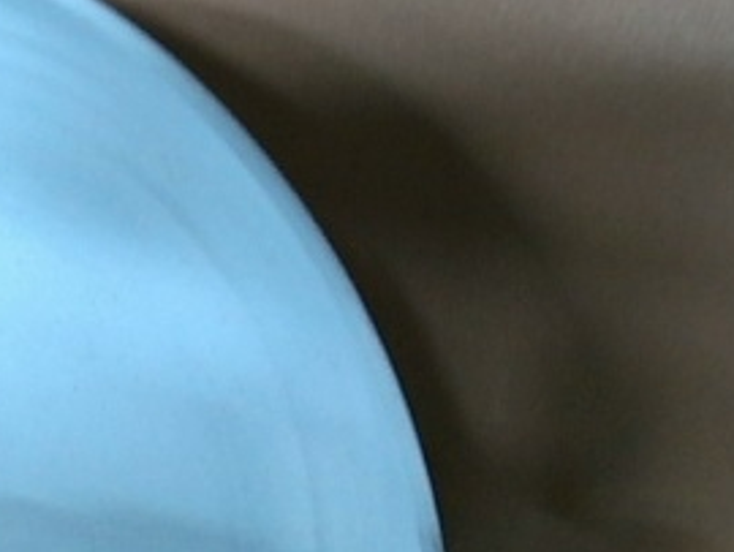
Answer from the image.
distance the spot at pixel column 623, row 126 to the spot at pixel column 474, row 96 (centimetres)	2.2
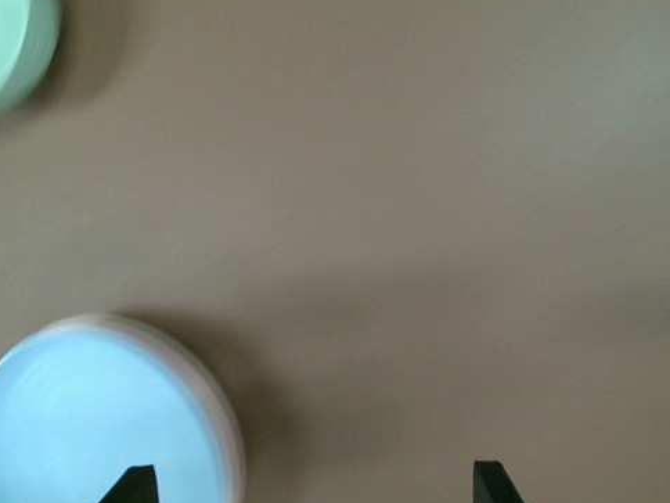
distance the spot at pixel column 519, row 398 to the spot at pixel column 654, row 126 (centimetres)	17.9
